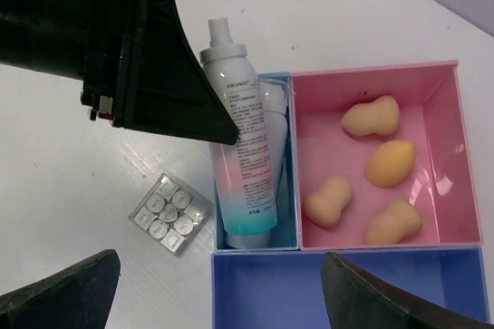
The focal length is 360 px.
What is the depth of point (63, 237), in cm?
41.0
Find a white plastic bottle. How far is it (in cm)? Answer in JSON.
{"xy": [243, 171], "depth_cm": 26.5}
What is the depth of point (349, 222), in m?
0.370
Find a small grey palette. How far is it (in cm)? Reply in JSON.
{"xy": [172, 212], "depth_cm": 39.0}
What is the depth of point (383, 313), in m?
0.089
